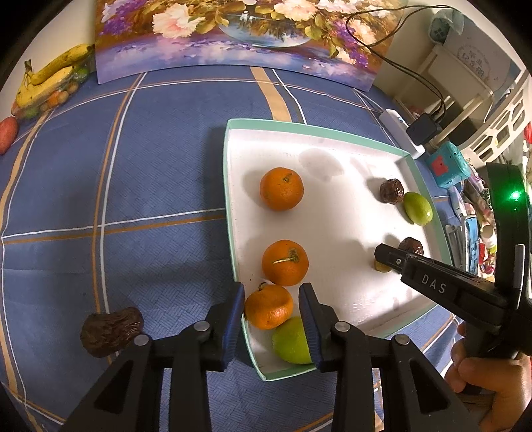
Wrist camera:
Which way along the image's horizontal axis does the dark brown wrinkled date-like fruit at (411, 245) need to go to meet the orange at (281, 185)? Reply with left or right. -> Left
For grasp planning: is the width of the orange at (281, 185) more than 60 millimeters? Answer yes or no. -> No
